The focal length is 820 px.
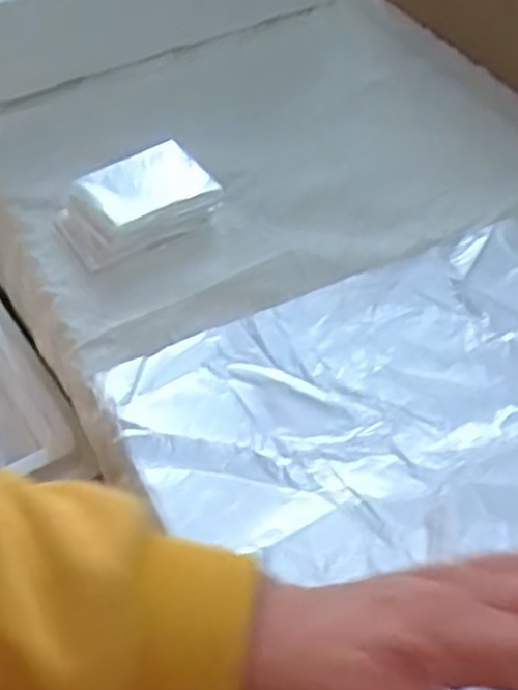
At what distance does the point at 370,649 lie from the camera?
26.5cm

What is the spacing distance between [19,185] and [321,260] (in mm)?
219

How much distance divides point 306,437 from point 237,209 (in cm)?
19.1

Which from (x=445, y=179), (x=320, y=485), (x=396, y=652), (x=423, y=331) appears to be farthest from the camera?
(x=445, y=179)

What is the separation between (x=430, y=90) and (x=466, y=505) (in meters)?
0.363

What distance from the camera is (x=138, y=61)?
2.227 ft

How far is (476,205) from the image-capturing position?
0.584 metres

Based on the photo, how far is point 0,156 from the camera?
591mm

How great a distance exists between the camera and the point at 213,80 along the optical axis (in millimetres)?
675

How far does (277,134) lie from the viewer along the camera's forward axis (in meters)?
0.632

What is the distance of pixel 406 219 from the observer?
575 millimetres

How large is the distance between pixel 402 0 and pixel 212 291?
344mm

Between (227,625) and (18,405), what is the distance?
329 millimetres

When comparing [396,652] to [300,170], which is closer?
[396,652]

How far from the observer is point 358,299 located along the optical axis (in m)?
0.520

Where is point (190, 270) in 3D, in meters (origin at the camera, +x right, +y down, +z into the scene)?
(-0.047, -0.047, 0.538)

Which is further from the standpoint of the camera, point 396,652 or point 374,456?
point 374,456

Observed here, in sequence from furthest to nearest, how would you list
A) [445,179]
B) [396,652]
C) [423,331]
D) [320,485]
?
[445,179] > [423,331] > [320,485] > [396,652]

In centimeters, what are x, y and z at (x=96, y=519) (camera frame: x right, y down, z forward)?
(-6.2, 6.7, 30.1)

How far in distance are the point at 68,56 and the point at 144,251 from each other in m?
0.214

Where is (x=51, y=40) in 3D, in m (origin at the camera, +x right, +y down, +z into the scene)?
(-0.166, -0.237, 0.645)

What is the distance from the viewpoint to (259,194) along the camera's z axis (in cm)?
59.2

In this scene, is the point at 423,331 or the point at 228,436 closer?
the point at 228,436
